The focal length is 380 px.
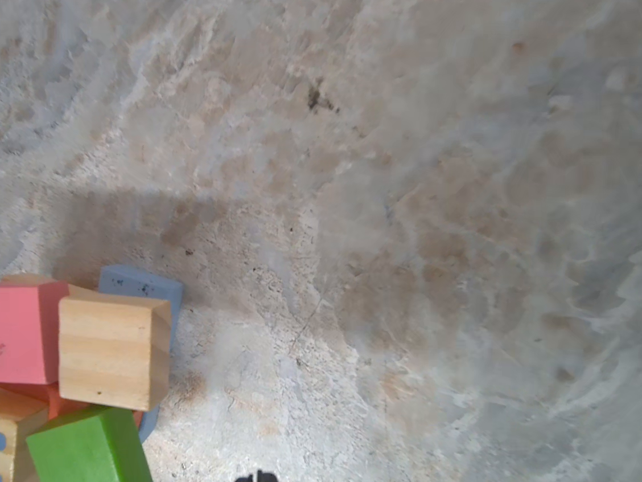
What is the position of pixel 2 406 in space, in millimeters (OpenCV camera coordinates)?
(-105, 51, 106)

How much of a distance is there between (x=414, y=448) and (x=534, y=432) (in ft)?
0.134

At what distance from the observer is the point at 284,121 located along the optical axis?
0.145 meters

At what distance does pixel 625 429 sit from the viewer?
145 mm

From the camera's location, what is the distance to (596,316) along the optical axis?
14.5 centimetres

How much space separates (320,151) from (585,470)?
0.139 metres

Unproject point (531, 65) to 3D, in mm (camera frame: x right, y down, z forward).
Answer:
(65, -52, 144)

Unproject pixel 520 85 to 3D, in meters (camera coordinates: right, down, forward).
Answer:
(0.062, -0.046, 0.144)

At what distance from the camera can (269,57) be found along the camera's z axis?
14.4 cm

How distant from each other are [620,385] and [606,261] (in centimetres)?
4.0

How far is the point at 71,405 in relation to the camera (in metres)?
0.112

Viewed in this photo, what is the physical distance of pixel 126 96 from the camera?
14.5 cm

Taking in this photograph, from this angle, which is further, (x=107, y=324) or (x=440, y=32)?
(x=440, y=32)

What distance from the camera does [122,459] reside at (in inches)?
4.14

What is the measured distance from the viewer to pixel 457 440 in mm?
145

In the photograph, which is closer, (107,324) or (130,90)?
(107,324)

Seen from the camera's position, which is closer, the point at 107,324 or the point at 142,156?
the point at 107,324

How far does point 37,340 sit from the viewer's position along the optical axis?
102mm

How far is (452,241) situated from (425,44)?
0.063 metres

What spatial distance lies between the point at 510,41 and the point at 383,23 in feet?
0.133

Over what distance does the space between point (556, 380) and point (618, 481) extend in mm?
38
